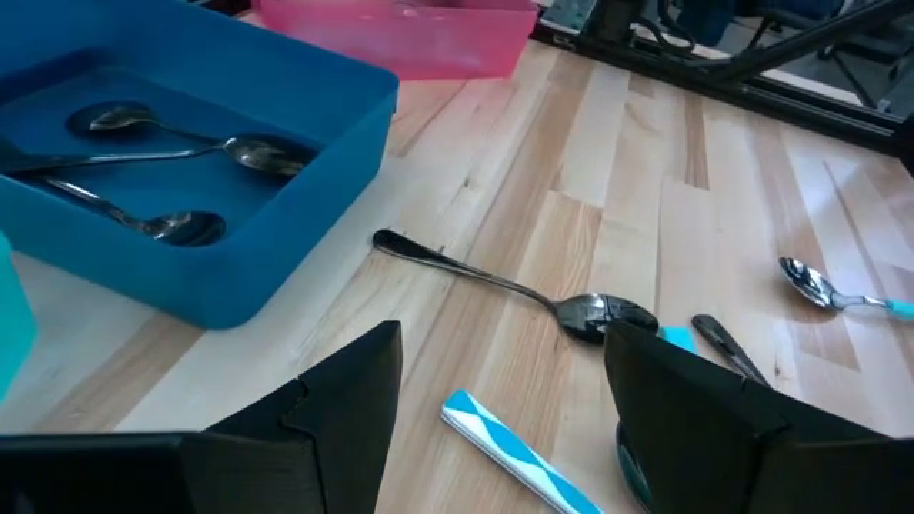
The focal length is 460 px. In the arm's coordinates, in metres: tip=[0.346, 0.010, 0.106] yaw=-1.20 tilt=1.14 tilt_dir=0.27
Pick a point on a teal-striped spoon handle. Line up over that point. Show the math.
Teal-striped spoon handle: at (511, 454)
Spot straight below the gripper: (432, 502)
Gap right in the image ≈ 0.033 m
Gap up in the image ≈ 0.018 m
Image right, in the arm's axes = (cos(yaw), sin(yaw)) = (cos(-1.20), sin(-1.20)) = (0.362, -0.932)
Image up, in the arm's axes = (-sin(yaw), cos(yaw)) = (0.932, 0.362)
Move = gap right · image right + gap up · image up = 0.033 · (0.362, -0.932) + 0.018 · (0.932, 0.362) = (0.029, -0.024) m
Target = tip + move = (0.346, 0.010) + (0.029, -0.024) = (0.375, -0.014) m
Distance to move = √(0.029² + (-0.024)²) = 0.038 m
Already lined up (within 0.02 m)? 0.038 ≥ 0.02, so no
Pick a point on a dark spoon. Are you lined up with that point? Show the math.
Dark spoon: at (571, 306)
Spot straight below the gripper: (432, 502)
Gap right in the image ≈ 0.076 m
Gap up in the image ≈ 0.107 m
Image right, in the arm's axes = (cos(yaw), sin(yaw)) = (cos(-1.20), sin(-1.20)) = (0.362, -0.932)
Image up, in the arm's axes = (-sin(yaw), cos(yaw)) = (0.932, 0.362)
Move = gap right · image right + gap up · image up = 0.076 · (0.362, -0.932) + 0.107 · (0.932, 0.362) = (0.127, -0.032) m
Target = tip + move = (0.346, 0.010) + (0.127, -0.032) = (0.473, -0.022) m
Distance to move = √(0.127² + (-0.032)²) = 0.131 m
Lined up (within 0.02 m)? 0.131 ≥ 0.02, so no
